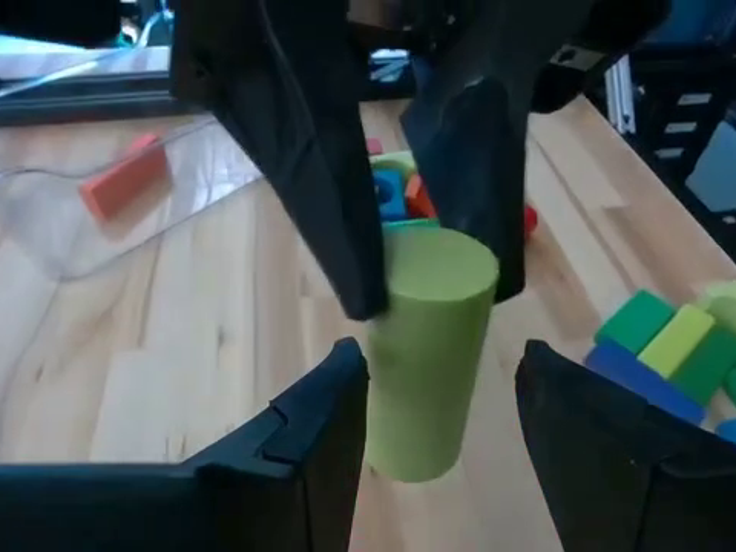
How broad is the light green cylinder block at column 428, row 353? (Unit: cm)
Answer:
2.5 centimetres or so.
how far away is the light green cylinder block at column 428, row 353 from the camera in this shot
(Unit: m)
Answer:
0.104 metres.
